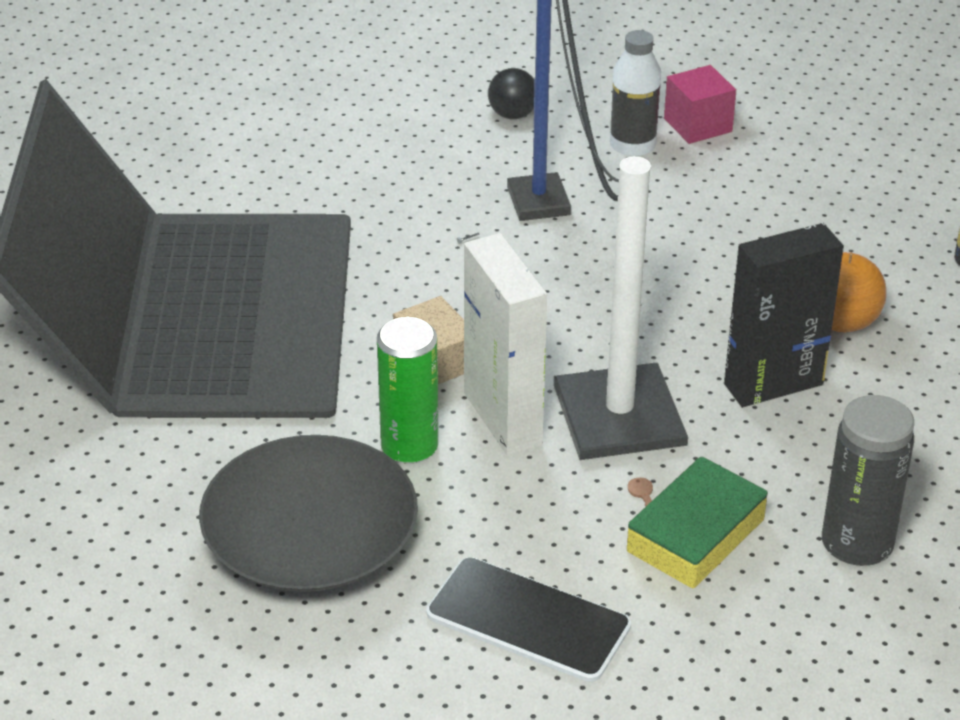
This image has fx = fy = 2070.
The spot at pixel (x=337, y=233): how much farther than the can at (x=408, y=390)?
1: 1.0 ft
2: 2.0 ft
3: 7.6 ft
4: 3.9 ft
=> 1
what depth is the bowl at (x=308, y=512) at
1: 54.1 ft
2: 26.0 ft
3: 12.5 ft
4: 6.0 ft
=> 4
From the camera, how far is the box at (x=782, y=314)?
1: 1.6 ft
2: 6.2 ft
3: 3.2 ft
=> 2
How long would a straight line from the box at (x=782, y=314) to the can at (x=408, y=390) be?
1: 1.1 ft
2: 0.5 ft
=> 1
